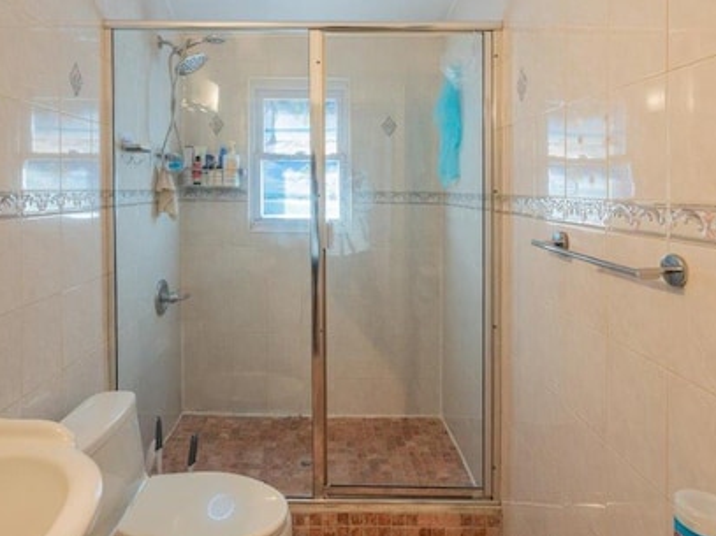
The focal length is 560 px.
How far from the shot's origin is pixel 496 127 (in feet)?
7.19

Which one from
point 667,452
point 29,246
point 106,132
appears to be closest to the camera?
point 667,452

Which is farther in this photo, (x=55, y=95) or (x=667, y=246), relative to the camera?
(x=55, y=95)

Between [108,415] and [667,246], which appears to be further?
[108,415]

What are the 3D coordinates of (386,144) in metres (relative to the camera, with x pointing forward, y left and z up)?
(2.68, -0.12, 0.58)

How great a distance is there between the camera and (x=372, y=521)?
217 centimetres

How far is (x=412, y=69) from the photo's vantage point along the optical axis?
8.60ft

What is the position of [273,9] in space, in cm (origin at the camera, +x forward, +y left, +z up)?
(301, 46, 139)

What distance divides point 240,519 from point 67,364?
2.45 feet

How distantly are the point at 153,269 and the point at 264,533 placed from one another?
1.50 meters

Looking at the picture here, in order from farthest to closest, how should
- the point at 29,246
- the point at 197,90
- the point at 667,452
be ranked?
1. the point at 197,90
2. the point at 29,246
3. the point at 667,452

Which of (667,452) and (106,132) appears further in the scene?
(106,132)

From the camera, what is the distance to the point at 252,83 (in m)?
2.81

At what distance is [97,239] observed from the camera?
6.47 feet

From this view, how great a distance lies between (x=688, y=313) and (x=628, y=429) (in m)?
0.32

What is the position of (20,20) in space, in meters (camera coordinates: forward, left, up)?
(1.38, 0.87, 0.64)

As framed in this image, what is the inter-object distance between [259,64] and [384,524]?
2161 millimetres

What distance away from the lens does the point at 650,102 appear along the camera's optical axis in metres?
1.12

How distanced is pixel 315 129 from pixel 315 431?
1.25m

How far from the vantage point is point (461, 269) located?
258cm

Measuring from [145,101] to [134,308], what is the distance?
0.92 m

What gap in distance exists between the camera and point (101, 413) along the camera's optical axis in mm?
1523

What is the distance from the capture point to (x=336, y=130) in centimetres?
254
